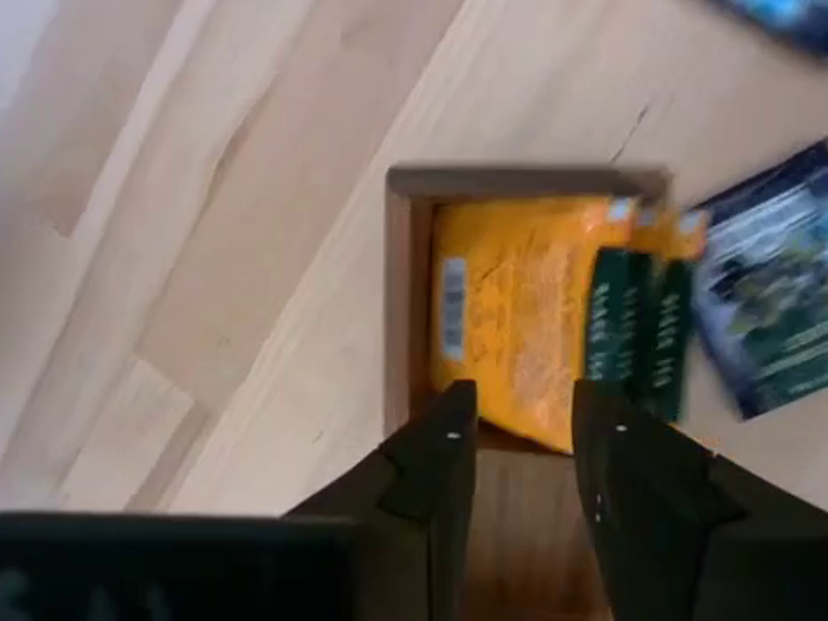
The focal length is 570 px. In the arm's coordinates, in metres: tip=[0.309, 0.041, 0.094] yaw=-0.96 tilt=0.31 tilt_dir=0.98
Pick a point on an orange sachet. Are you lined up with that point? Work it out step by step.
Orange sachet: pixel (511, 330)
Spot straight below the gripper: (516, 367)
Offset right in the picture ≈ -0.002 m
Offset up in the picture ≈ 0.010 m
Picture right, in the arm's axes = (cos(yaw), sin(yaw)) = (cos(-0.96), sin(-0.96)) = (0.574, -0.819)
Picture up, in the arm's axes = (-sin(yaw), cos(yaw)) = (0.819, 0.574)
Move = offset right · picture right + offset up · picture up = -0.002 · (0.574, -0.819) + 0.010 · (0.819, 0.574) = (0.007, 0.007) m
Goal = tip + move = (0.309, 0.041) + (0.007, 0.007) = (0.316, 0.048) m
Length of the move = √(0.007² + 0.007²) = 0.010 m
Lined up (within 0.02 m)? 0.010 < 0.02, so yes
